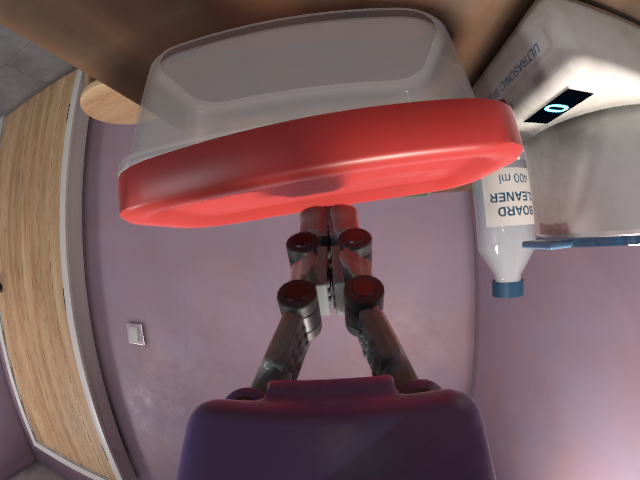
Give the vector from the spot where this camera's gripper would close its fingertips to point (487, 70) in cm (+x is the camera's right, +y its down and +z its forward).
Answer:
(8.9, -9.3, 0.4)

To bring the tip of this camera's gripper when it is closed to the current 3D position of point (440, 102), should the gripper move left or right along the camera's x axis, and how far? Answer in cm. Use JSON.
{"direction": "right", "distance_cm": 3.2}

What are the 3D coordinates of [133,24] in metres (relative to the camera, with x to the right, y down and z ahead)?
(-0.076, -0.088, 0.087)

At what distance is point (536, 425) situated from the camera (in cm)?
45.1

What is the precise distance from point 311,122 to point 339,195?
82mm

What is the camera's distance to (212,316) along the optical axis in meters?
0.970

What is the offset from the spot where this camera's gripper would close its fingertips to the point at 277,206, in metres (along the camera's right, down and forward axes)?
(-0.028, -0.018, 0.041)

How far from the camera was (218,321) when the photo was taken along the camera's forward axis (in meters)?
0.968

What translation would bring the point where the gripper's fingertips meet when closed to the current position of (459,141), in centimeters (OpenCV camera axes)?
(3.7, -2.8, -4.9)

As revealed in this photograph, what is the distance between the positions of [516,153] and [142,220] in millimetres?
149

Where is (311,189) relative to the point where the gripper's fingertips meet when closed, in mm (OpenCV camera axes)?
(-8, -22, 7)

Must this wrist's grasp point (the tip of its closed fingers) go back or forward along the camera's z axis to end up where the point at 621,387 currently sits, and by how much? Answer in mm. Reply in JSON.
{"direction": "forward", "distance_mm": 112}

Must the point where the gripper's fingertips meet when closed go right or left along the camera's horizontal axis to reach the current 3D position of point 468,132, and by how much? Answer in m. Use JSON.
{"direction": "right", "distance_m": 0.040}

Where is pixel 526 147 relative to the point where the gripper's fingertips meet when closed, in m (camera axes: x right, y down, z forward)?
(0.122, -0.056, 0.022)

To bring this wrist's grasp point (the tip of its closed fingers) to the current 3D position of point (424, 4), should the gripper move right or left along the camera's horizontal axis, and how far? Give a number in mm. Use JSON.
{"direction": "right", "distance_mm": 38}

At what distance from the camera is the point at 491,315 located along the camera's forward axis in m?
0.746

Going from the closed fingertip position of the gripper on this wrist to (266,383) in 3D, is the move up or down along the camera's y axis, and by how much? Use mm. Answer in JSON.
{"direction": "down", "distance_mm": 40}

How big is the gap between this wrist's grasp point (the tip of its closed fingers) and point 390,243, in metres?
0.803

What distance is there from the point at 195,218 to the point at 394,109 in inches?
4.69

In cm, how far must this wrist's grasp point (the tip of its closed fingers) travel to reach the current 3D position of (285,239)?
81.9
